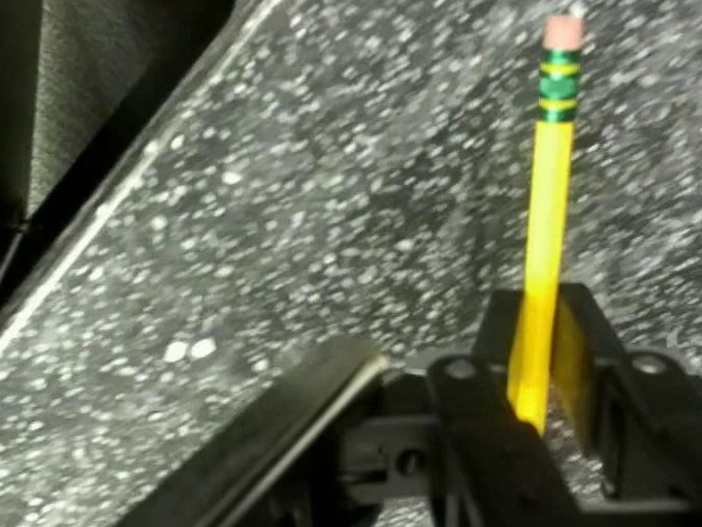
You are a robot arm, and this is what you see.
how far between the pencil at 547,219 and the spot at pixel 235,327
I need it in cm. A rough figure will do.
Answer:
10 centimeters
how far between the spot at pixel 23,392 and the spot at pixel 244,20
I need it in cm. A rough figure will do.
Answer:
11 centimeters
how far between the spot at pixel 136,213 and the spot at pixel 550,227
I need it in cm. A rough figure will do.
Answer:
11 centimeters
